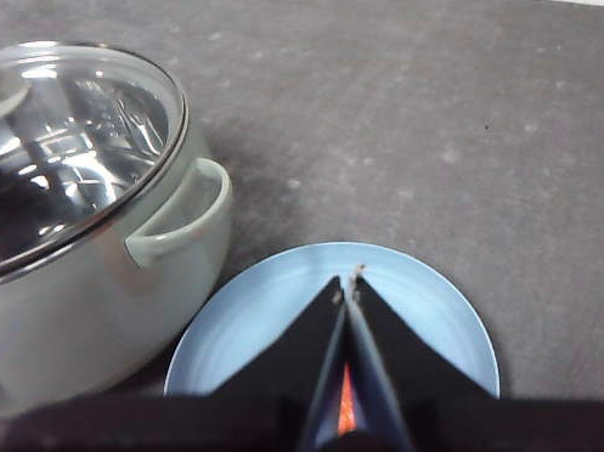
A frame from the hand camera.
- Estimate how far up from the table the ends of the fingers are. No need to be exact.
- The tool tip's height over the table is 0.22 m.
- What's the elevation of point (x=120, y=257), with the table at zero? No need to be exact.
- Relative to the table, the height of point (x=120, y=257) is 0.11 m.
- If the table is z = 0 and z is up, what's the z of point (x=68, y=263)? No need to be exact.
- Point (x=68, y=263) is 0.13 m above the table.
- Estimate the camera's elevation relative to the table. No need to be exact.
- The lens's height over the table is 0.33 m.
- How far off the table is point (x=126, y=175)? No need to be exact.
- Relative to the table, the height of point (x=126, y=175) is 0.05 m.
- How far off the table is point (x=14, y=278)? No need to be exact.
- Measured up from the table, point (x=14, y=278) is at 0.13 m.
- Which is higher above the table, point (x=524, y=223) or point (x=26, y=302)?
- The one that's higher is point (x=26, y=302).
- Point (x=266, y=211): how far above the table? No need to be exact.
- Relative to the table, the height of point (x=266, y=211) is 0.00 m.
